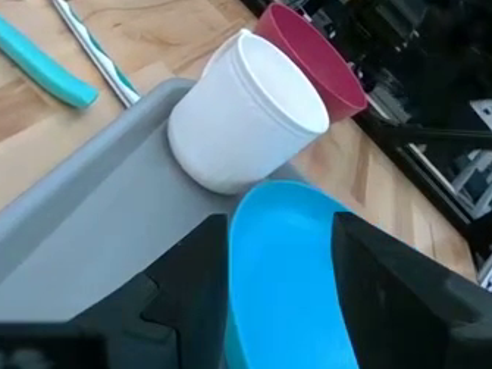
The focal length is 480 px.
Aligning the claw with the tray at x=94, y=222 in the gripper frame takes 9.0 cm to the left and 6.8 cm down.
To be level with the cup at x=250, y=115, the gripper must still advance 18.7 cm.
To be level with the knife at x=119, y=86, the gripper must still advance 23.9 cm.
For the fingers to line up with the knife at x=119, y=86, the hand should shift 9.9 cm to the left.
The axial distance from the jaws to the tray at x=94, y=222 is 13.1 cm.
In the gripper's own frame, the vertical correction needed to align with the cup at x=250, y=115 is 2.4 cm down.
